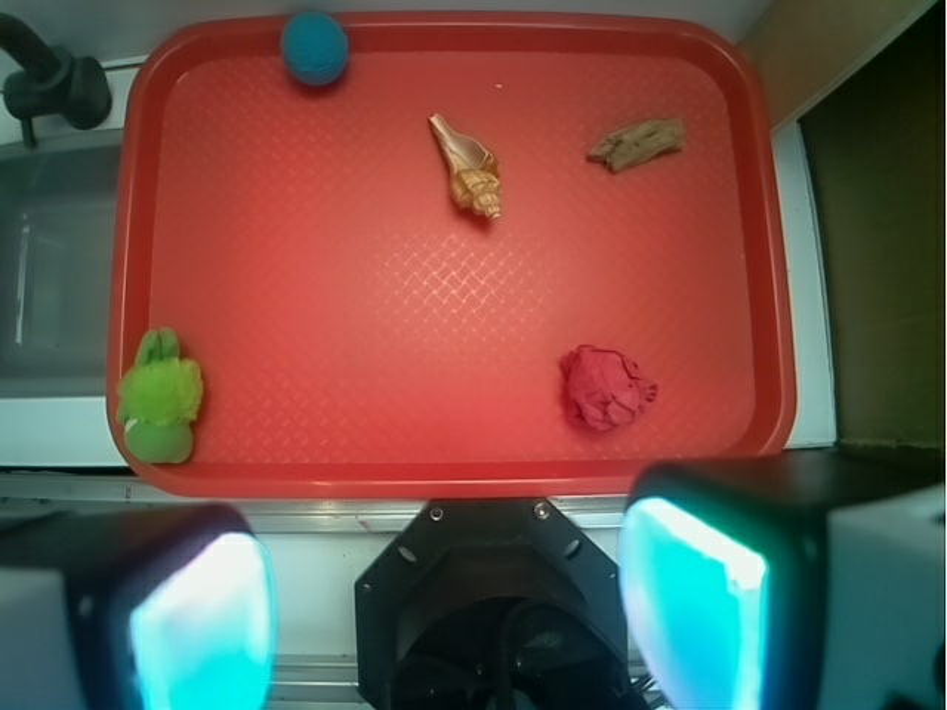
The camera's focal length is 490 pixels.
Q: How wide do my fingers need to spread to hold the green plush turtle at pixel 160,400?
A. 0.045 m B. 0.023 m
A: A. 0.045 m
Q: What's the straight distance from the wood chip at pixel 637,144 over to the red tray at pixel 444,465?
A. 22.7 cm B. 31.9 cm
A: A. 22.7 cm
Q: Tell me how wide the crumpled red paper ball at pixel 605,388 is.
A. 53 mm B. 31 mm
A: A. 53 mm
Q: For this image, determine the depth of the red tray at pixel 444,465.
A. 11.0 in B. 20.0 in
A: A. 11.0 in
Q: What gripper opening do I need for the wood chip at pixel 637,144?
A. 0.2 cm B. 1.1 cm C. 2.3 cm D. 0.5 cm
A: C. 2.3 cm
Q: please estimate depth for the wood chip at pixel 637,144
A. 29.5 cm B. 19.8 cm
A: A. 29.5 cm
